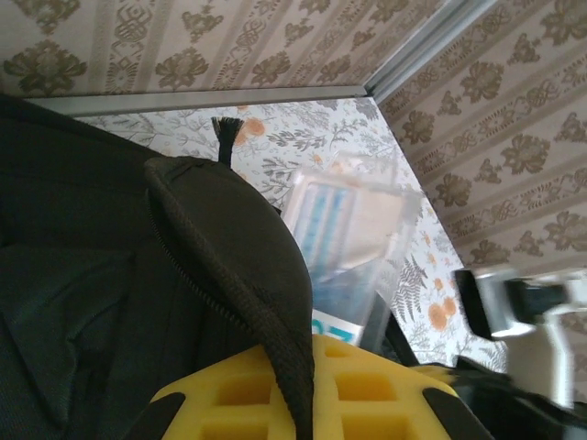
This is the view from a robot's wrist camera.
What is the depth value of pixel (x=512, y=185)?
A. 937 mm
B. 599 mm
B

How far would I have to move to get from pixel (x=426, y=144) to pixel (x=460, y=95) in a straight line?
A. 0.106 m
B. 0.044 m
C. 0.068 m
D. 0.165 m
A

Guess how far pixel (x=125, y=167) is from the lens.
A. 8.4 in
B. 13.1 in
B

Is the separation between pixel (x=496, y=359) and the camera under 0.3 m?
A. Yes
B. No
B

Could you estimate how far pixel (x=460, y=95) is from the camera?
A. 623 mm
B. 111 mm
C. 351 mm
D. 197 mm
A

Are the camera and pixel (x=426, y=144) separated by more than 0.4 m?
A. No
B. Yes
B

